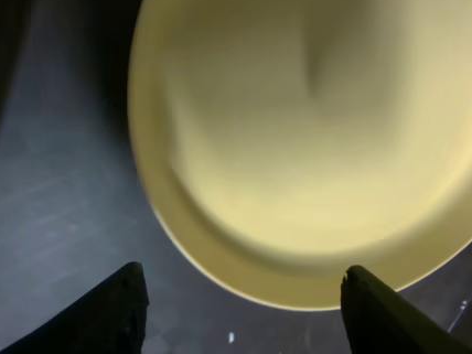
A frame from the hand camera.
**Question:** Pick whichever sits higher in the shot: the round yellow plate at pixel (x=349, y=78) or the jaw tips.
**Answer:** The round yellow plate at pixel (x=349, y=78).

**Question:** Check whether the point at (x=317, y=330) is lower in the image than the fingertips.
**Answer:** Yes.

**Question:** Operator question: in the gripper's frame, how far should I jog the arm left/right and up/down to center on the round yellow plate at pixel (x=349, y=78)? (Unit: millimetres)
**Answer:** Right by 43 millimetres; up by 36 millimetres.

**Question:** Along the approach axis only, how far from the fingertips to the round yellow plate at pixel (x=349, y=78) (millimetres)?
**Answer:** 74 millimetres.

